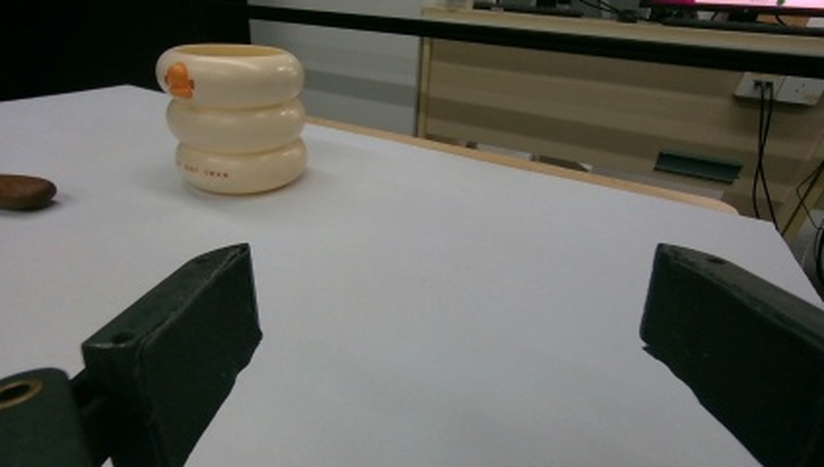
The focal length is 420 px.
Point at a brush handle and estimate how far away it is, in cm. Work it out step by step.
Position in the image: (24, 191)
Opposite edges: (28, 176), (28, 209)
Size in pixels = 209 - 176 = 33 px
True size ~ 2.3 cm
Distance = focal length * true size / size in pixels = 420 * 2.3 / 33 = 29.3 cm
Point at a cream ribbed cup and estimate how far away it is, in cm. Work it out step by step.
Position in the image: (234, 117)
Opposite edges: (167, 120), (303, 117)
Size in pixels = sqrt((303 - 167)**2 + (120 - 117)**2) = 136 px
True size ~ 9.8 cm
Distance = focal length * true size / size in pixels = 420 * 9.8 / 136 = 30.3 cm
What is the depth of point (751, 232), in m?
0.334
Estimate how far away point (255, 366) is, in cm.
18.3
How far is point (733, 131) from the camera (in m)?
1.168
